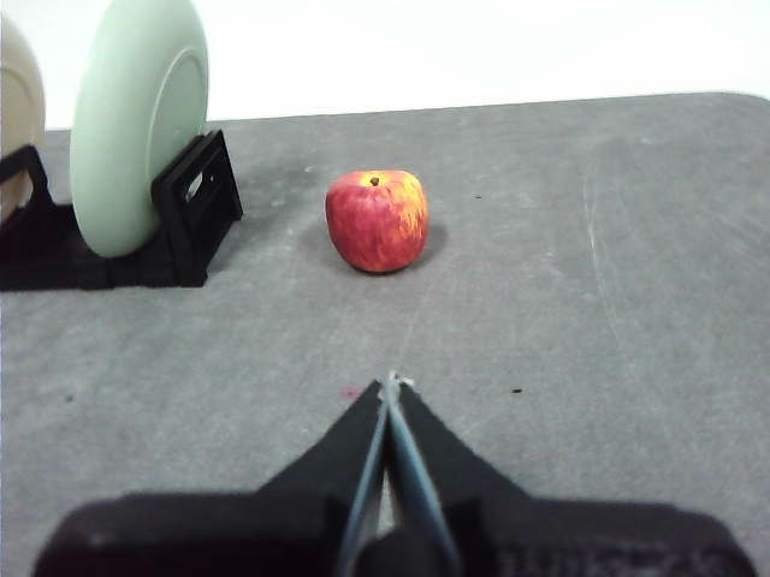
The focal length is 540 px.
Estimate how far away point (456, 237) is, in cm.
42.9
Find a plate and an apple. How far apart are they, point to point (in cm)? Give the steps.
Plate: at (142, 99), depth ~ 32.2 cm
Apple: at (375, 207), depth ~ 35.7 cm
Difference across the image ~ 14.8 cm
Depth difference = 35.7 - 32.2 = 3.5 cm
Straight-line distance = sqrt(difference across the image**2 + depth difference**2) = sqrt(14.8**2 + 3.5**2) = 15.2 cm
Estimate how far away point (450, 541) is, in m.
0.07
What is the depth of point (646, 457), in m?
0.25
